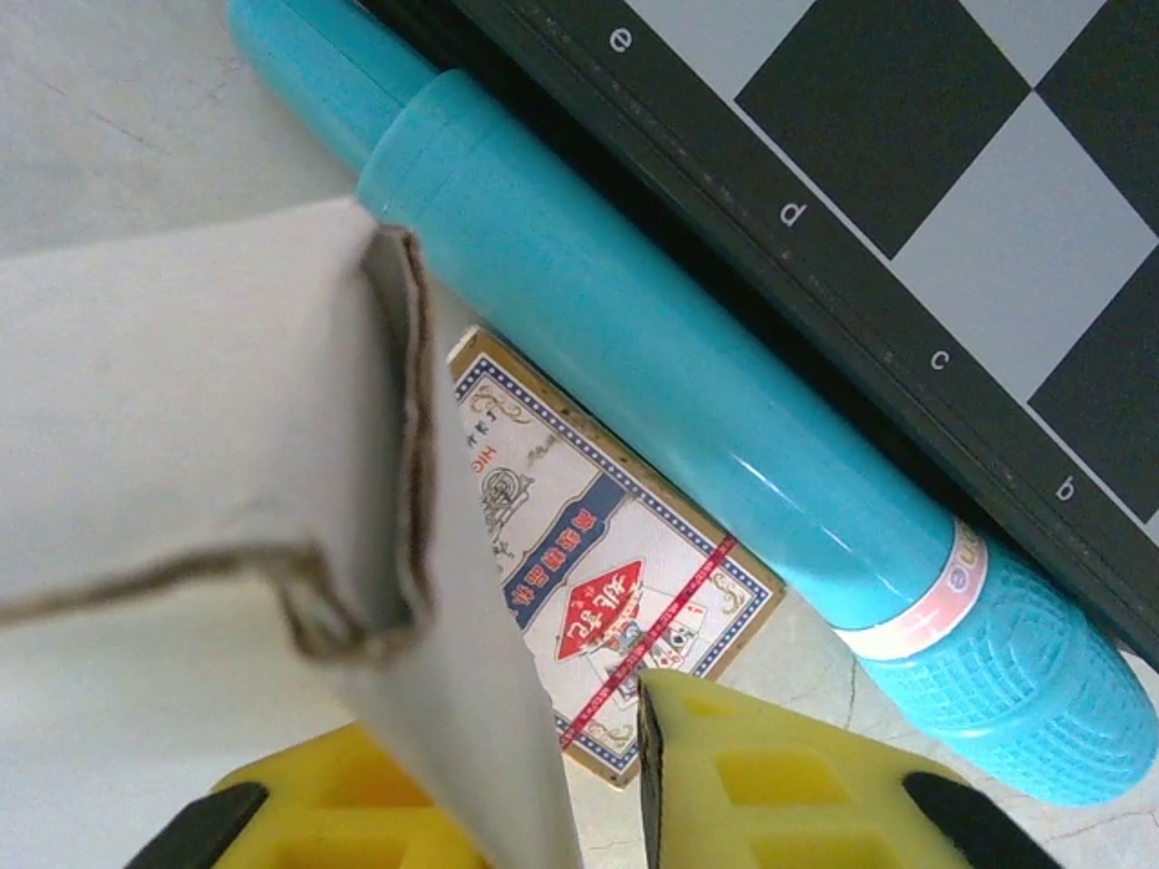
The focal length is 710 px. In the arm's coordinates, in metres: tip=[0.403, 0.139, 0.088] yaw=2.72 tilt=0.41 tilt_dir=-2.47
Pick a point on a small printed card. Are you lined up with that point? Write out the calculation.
Small printed card: at (622, 580)
Spot straight below the gripper: (530, 583)
Gap right in the picture ≈ 0.019 m
Gap up in the picture ≈ 0.000 m
Picture right, in the arm's axes = (cos(yaw), sin(yaw)) = (cos(2.72), sin(2.72)) = (-0.912, 0.409)
Picture up, in the arm's axes = (-sin(yaw), cos(yaw)) = (-0.409, -0.912)
Move = gap right × picture right + gap up × picture up = 0.019 × (-0.912, 0.409) + 0.000 × (-0.409, -0.912) = (-0.017, 0.008) m
New position = tip + move = (0.403, 0.139) + (-0.017, 0.008) = (0.386, 0.147) m
Distance to move = √((-0.017)² + 0.008²) = 0.019 m
Lined up (within 0.02 m)? 0.019 < 0.02, so yes
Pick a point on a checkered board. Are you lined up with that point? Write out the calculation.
Checkered board: at (975, 136)
Spot straight below the gripper: (530, 583)
Gap right in the picture ≈ 0.077 m
Gap up in the picture ≈ 0.084 m
Picture right, in the arm's axes = (cos(yaw), sin(yaw)) = (cos(2.72), sin(2.72)) = (-0.912, 0.409)
Picture up, in the arm's axes = (-sin(yaw), cos(yaw)) = (-0.409, -0.912)
Move = gap right × picture right + gap up × picture up = 0.077 × (-0.912, 0.409) + 0.084 × (-0.409, -0.912) = (-0.105, -0.045) m
New position = tip + move = (0.403, 0.139) + (-0.105, -0.045) = (0.298, 0.094) m
Distance to move = √((-0.105)² + (-0.045)²) = 0.114 m
Lined up (within 0.02 m)? 0.114 ≥ 0.02, so no
